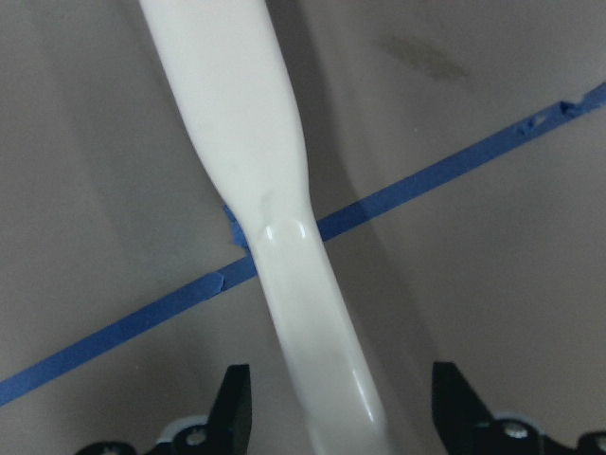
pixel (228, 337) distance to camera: 20.0 cm
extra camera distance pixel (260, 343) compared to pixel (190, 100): 5.8 cm
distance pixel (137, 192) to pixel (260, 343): 8.7 cm
